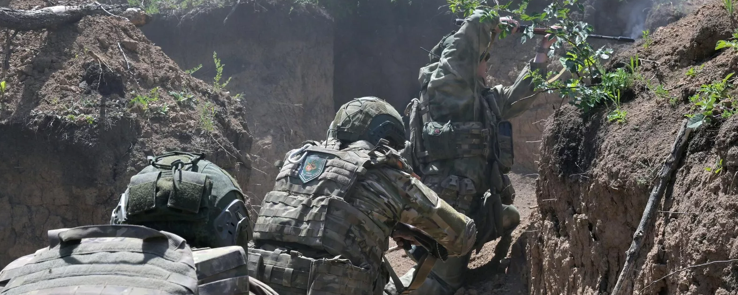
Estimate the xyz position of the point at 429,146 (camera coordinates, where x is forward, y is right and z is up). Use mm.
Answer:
(6300, 521, 8)

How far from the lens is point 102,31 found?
674 cm

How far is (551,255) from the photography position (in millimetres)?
4704

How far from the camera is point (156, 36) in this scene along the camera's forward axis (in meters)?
10.6

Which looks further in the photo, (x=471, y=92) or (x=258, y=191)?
(x=258, y=191)

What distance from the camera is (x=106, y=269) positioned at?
2.35 meters

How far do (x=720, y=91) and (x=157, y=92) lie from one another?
4.71 m

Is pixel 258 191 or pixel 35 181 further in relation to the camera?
pixel 258 191

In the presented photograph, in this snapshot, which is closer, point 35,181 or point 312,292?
point 312,292

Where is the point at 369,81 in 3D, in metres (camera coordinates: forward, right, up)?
(11.32, 0.01, 1.01)

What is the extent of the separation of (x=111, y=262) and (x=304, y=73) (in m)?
8.52

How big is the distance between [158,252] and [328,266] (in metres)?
1.54

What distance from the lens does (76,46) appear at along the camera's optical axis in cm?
653

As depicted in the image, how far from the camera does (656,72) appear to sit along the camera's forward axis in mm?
4127

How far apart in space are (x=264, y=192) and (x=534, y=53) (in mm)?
4070

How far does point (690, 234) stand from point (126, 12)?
5887mm

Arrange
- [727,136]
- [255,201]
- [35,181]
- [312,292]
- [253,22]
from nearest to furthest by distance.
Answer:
[727,136] → [312,292] → [35,181] → [255,201] → [253,22]

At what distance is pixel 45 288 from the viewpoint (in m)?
2.31

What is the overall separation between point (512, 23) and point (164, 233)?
4.26 m

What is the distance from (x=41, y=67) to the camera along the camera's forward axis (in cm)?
632

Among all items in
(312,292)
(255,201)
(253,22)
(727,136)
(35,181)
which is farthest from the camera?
(253,22)

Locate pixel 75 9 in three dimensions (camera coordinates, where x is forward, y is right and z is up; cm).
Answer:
(664, -262, 123)

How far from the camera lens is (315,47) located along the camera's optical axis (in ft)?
35.7
